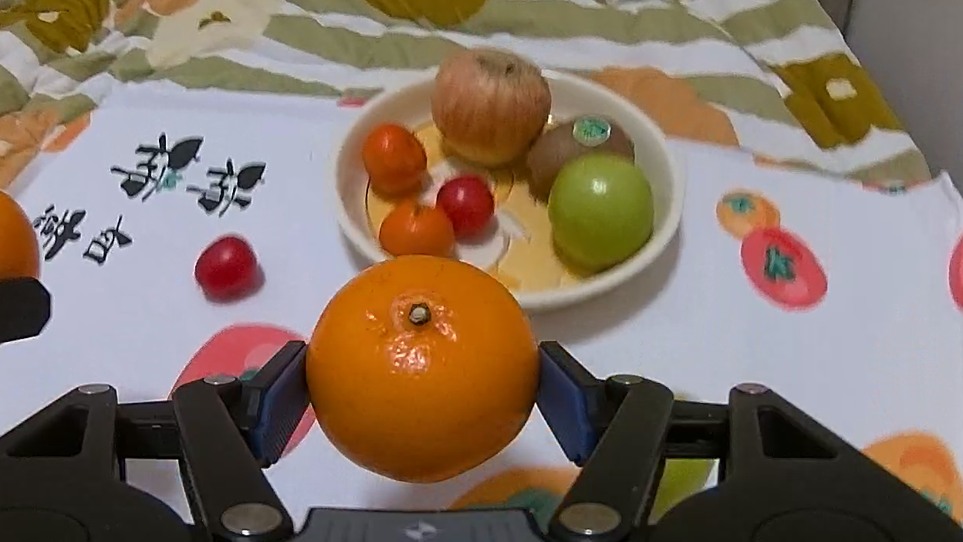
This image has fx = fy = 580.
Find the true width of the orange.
Maybe 5.2 cm.

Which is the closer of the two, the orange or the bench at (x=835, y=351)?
Closer: the orange

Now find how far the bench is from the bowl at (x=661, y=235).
12.4 cm or so.

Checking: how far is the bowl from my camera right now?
Roughly 26.5 cm.

